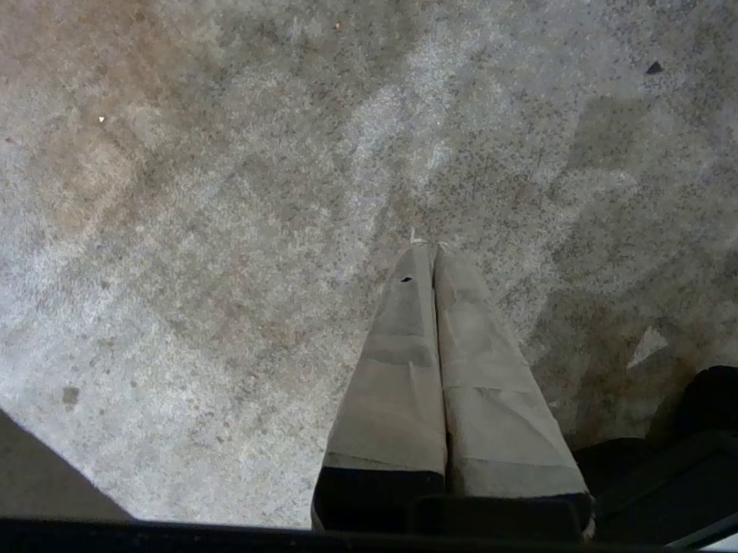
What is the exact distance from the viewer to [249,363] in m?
0.525

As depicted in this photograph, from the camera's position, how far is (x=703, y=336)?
0.493 m

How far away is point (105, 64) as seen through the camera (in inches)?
18.60

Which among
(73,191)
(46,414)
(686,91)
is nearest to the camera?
(686,91)

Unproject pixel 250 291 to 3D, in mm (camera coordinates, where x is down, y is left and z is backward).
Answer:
(16, 121, -509)

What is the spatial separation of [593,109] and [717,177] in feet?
0.449

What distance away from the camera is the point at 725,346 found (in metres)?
0.494

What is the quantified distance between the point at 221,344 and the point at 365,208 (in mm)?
208

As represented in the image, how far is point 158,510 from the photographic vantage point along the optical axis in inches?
22.50

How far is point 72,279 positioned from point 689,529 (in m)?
0.568

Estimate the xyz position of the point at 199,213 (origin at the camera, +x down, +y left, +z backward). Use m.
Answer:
(-0.061, 0.168, -0.496)

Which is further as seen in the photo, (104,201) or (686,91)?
(104,201)

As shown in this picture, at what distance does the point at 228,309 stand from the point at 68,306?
0.171 m

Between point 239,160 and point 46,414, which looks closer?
point 239,160

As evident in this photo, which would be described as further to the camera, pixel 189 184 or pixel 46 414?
pixel 46 414

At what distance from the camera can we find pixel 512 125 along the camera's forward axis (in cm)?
46.2

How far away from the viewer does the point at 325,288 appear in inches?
19.84

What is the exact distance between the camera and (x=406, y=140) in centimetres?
47.1

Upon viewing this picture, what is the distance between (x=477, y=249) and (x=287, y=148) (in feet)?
0.684

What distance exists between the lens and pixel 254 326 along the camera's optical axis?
1.694 ft

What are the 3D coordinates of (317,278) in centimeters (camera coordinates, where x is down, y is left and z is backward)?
(0.3, 5.2, -50.3)

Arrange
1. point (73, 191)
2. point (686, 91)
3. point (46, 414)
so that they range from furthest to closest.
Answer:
point (46, 414), point (73, 191), point (686, 91)

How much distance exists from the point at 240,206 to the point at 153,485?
1.108ft
